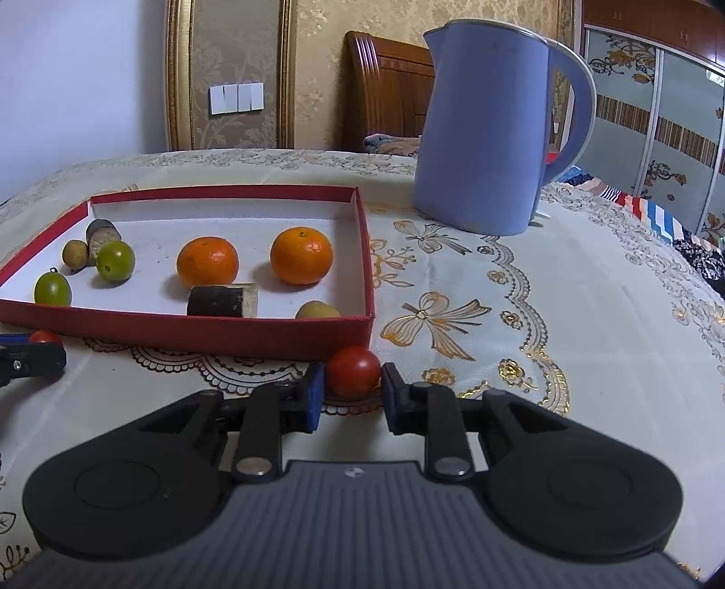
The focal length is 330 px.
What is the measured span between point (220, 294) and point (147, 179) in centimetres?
40.5

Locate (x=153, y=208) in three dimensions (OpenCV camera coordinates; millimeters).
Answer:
(-217, -85, 315)

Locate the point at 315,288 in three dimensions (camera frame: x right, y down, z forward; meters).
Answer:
(-0.026, 0.002, 0.236)

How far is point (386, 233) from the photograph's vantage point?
319 mm

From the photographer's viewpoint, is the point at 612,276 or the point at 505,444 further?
the point at 612,276

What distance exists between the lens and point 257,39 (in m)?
0.811

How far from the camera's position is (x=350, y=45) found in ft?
3.302

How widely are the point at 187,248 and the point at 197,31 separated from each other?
921 millimetres

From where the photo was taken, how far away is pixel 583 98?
0.274 meters

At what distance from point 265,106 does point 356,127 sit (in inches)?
13.86

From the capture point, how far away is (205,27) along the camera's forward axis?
69.7cm

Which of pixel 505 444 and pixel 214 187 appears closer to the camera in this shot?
pixel 505 444

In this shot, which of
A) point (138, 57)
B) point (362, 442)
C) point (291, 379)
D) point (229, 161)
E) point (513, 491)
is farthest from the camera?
point (138, 57)

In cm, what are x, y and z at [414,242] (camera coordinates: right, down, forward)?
(5.7, -4.0, 30.4)

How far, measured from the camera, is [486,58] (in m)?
0.260

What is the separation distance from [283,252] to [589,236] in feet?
1.295

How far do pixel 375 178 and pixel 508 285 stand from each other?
27.9cm

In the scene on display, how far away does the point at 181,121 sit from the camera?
80.8cm

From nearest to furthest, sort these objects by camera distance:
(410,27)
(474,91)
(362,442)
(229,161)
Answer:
1. (362,442)
2. (474,91)
3. (229,161)
4. (410,27)

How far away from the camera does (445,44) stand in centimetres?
28.6

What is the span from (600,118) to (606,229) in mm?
3271

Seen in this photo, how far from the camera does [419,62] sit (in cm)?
117.9
